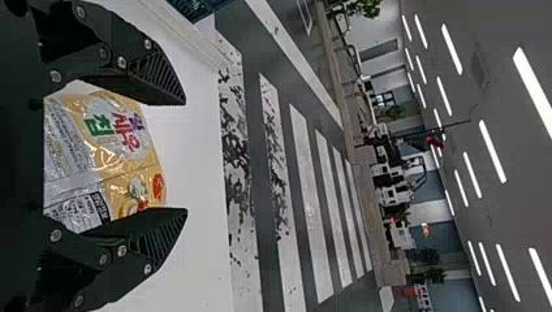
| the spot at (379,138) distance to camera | 834.2 centimeters |
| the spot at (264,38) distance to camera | 327.0 centimeters |
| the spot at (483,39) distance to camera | 445.6 centimeters |
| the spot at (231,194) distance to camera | 188.1 centimeters |
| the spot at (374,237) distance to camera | 643.2 centimeters |
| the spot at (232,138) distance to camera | 208.0 centimeters |
